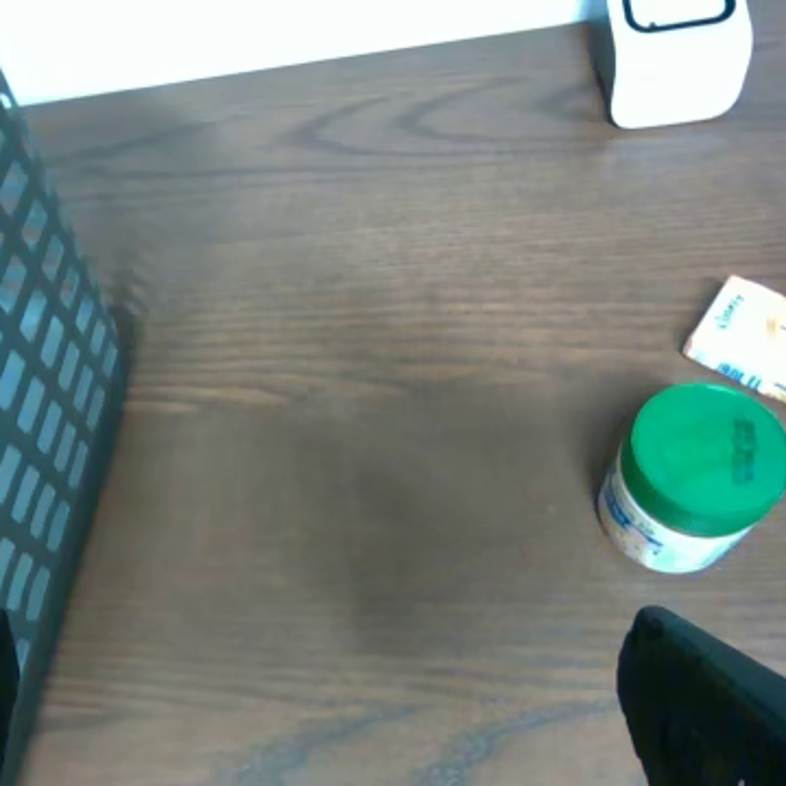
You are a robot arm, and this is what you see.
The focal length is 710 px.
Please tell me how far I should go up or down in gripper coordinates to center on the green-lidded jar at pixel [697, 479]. Shift 9.4 centimetres down.
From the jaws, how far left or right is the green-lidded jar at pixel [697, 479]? 16.5 centimetres right, roughly.
